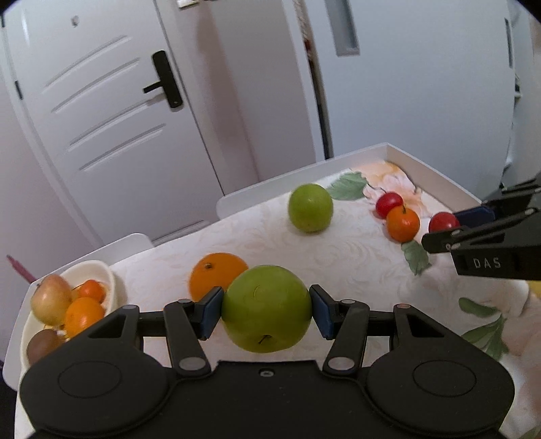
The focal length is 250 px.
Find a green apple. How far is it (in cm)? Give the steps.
Pixel: (267, 304)
Opposite edges: (222, 319), (309, 297)
Size in the image = √((309 - 222)² + (319 - 297)²) = 90 px
True size ≈ 4.8 cm
Depth = focal length · true size / size in the image = 250 · 4.8 / 90 = 13.3 cm
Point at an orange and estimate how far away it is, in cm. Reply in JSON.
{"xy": [85, 311], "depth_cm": 20.5}
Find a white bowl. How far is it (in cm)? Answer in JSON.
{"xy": [96, 270], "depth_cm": 29.1}
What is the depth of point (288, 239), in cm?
28.9
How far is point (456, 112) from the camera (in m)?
0.427
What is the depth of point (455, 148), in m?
0.493
